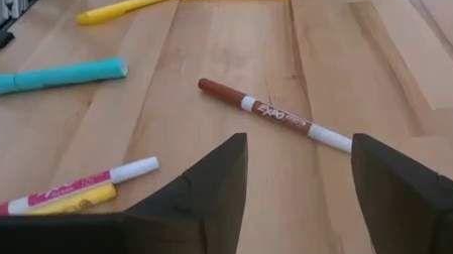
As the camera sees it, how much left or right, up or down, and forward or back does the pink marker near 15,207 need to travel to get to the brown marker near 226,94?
4.9 in right, 2.8 in up and 2.4 in forward.
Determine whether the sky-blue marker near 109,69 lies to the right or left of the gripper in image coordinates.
Left.
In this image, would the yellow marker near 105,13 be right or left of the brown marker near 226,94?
Left.
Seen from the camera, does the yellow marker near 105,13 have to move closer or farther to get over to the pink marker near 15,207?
Closer.
